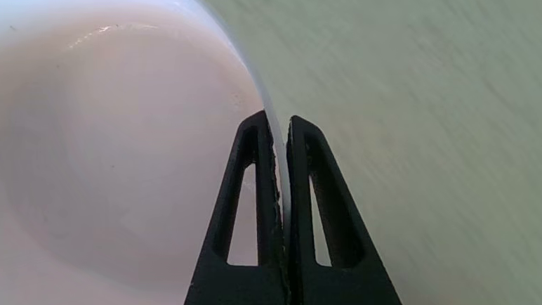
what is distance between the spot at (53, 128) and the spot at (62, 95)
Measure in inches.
0.6 inches
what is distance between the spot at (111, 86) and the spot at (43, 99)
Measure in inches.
1.3 inches
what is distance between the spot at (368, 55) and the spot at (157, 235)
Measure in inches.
5.7 inches
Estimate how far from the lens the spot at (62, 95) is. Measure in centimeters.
19.9 centimeters
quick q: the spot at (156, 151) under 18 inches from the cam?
yes
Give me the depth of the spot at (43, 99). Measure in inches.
7.8 inches
